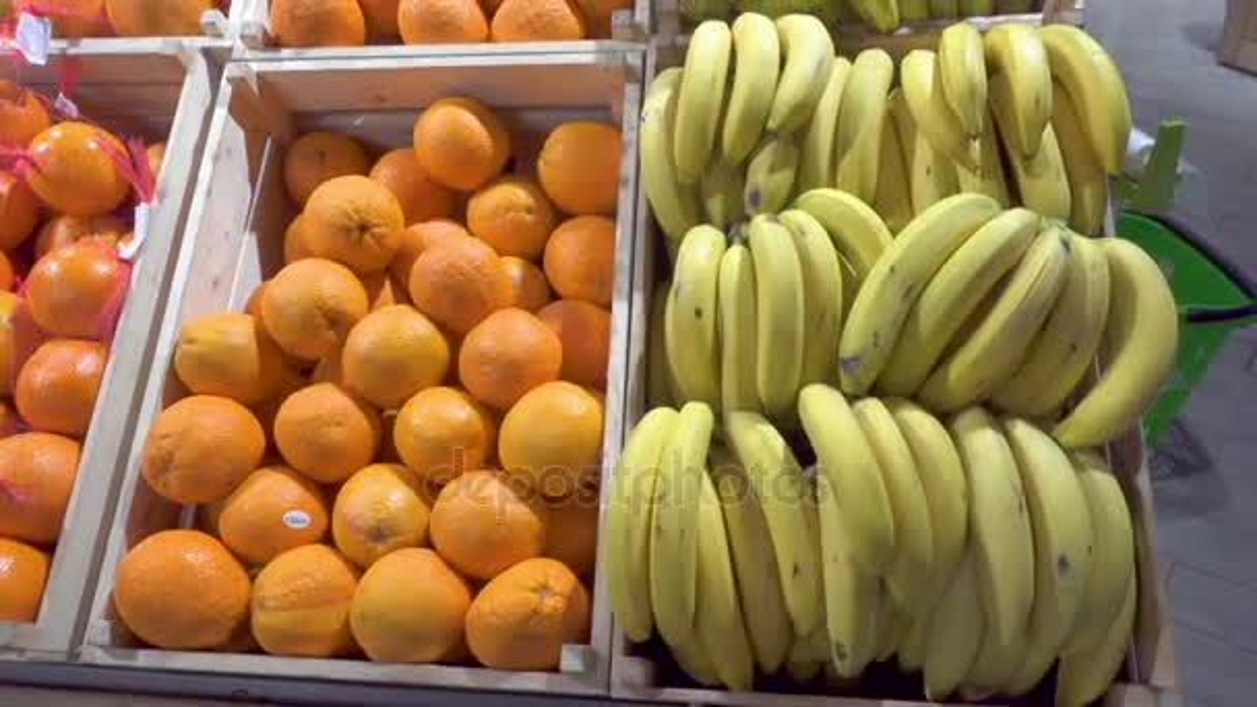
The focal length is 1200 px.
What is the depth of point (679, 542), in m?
0.73
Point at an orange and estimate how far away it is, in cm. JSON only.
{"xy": [180, 592], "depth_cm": 83.9}
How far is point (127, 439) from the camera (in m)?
0.94
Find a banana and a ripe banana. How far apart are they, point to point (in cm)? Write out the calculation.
Banana: pixel (679, 524), depth ≈ 73.3 cm
Ripe banana: pixel (997, 526), depth ≈ 71.9 cm
Gap across the image ≈ 19.0 cm
Depth gap = 73.3 − 71.9 = 1.4 cm
Total distance = √(gap across the image² + depth gap²) = √(19.0² + 1.4²) = 19.1 cm
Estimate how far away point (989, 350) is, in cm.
74.7
